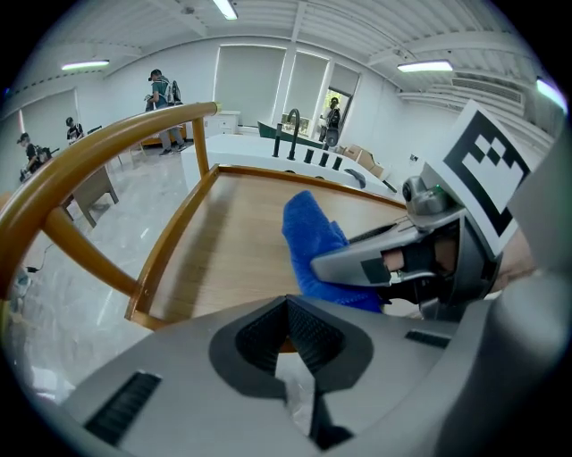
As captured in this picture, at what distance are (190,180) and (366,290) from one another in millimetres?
1044

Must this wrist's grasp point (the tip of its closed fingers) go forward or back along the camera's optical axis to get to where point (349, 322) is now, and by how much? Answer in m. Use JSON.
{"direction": "back", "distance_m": 0.052}

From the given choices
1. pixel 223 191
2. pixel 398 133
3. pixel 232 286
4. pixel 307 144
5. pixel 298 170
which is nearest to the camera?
pixel 232 286

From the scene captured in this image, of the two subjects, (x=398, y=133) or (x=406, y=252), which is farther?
(x=398, y=133)

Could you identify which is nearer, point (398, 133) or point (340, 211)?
point (340, 211)

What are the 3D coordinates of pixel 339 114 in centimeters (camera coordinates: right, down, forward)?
(130.1, -280.7, 257.5)

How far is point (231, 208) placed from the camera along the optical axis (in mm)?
201

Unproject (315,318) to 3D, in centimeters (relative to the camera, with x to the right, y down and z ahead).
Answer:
(1.8, 5.1, 7.0)

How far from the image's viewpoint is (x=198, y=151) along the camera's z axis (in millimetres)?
198

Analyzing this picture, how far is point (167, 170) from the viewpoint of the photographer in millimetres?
1575

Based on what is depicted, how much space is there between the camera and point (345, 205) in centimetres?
26.9

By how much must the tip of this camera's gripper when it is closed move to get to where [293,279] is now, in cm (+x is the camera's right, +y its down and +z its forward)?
(0.1, 0.2, 3.5)

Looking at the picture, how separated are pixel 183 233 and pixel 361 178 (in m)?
1.013

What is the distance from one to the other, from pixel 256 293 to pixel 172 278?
9.3 cm

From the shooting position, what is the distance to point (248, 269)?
0.471 ft

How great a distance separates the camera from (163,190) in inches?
48.84

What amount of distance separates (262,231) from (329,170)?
2.627 ft

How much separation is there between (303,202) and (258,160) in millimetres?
721

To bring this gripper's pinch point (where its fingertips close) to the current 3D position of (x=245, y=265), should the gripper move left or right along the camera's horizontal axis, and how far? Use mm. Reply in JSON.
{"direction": "left", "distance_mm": 53}

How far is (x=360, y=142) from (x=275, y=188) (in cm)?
432.9

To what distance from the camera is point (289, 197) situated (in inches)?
9.67

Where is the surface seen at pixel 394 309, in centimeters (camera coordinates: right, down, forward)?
(14.1, 10.3, 13.2)

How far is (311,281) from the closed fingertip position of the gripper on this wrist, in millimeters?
23

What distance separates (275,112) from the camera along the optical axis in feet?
9.056

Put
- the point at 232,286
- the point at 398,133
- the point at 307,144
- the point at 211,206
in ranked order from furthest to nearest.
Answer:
the point at 398,133, the point at 307,144, the point at 211,206, the point at 232,286

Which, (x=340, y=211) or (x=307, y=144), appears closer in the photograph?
(x=340, y=211)

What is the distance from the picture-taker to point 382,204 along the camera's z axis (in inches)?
12.43
